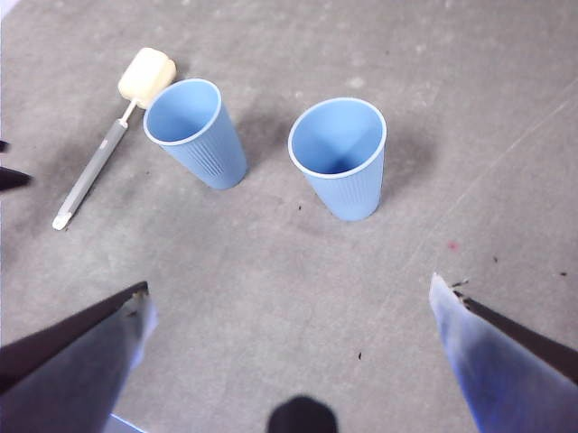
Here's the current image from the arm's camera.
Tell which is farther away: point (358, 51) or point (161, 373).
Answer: point (358, 51)
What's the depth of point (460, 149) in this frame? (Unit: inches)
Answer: 16.7
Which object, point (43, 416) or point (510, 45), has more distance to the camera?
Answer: point (510, 45)
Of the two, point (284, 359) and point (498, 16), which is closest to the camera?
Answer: point (284, 359)
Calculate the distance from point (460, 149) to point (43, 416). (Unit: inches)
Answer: 16.6
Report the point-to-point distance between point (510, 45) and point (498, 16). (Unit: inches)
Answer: 2.0
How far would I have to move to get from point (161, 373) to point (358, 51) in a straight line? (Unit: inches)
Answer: 17.3
